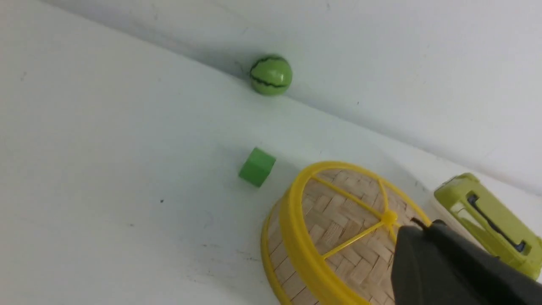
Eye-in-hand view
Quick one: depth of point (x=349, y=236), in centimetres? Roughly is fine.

41 cm.

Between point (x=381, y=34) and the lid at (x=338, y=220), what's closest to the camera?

The lid at (x=338, y=220).

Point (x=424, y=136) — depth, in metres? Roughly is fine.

0.81 m.

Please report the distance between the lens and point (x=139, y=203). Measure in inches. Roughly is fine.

17 in.

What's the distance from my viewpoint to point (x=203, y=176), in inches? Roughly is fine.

20 in.

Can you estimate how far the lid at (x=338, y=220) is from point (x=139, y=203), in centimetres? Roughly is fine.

23 cm.

